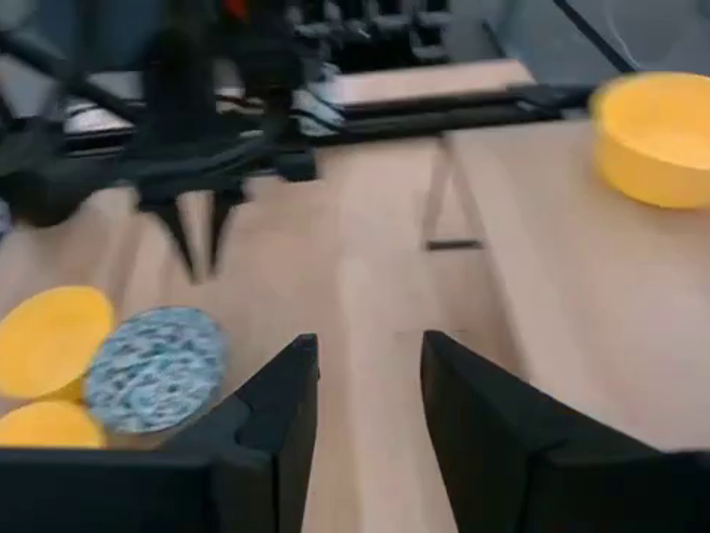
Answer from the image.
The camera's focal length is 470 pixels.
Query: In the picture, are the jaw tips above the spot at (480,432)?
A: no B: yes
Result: B
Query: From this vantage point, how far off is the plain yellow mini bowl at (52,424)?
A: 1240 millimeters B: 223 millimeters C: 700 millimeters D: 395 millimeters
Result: D
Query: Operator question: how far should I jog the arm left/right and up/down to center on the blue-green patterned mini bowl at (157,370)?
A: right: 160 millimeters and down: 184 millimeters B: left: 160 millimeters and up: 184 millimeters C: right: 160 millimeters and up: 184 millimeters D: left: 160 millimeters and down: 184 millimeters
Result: D
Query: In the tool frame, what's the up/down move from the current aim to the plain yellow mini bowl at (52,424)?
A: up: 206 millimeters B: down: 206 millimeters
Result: B
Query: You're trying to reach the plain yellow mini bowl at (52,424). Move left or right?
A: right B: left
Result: B
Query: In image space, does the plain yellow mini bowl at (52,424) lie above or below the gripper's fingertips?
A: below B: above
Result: A
